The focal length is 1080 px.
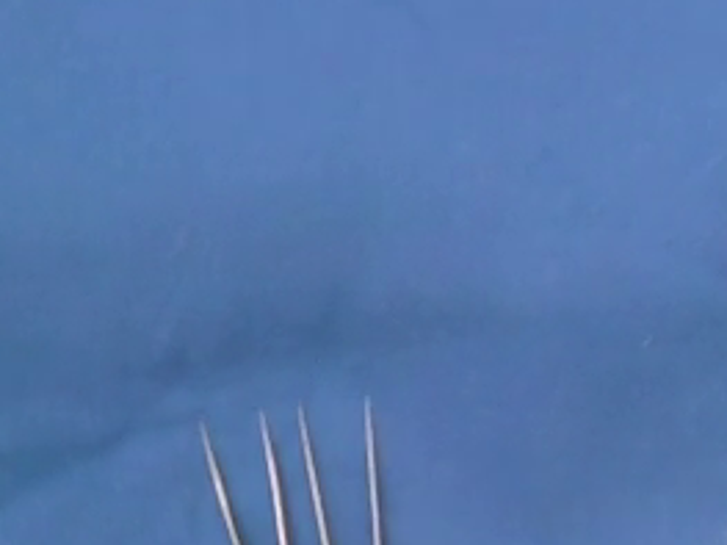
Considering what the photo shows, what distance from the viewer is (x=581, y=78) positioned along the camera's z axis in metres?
0.270

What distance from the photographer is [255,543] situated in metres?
0.293

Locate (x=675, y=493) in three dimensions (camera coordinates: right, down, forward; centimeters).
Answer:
(8.6, 6.1, 28.6)

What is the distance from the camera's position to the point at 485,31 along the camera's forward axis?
27.0 centimetres

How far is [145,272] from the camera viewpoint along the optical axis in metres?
0.283

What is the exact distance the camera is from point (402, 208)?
0.277 meters

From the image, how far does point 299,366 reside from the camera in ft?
0.932

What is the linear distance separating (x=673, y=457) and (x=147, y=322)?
143mm

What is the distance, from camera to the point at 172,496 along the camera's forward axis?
29.2cm

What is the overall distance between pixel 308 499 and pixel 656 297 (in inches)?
4.23

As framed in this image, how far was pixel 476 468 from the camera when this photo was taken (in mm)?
287

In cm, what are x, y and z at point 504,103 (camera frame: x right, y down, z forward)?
(3.5, -4.1, 27.2)

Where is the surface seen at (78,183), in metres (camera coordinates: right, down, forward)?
(-0.069, -0.021, 0.281)

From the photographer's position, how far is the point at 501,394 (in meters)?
0.283

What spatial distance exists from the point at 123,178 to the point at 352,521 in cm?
10.6

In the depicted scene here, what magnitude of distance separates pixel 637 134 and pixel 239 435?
0.129 meters

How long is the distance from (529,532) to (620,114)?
11.4 centimetres

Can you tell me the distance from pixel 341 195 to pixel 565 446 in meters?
0.089
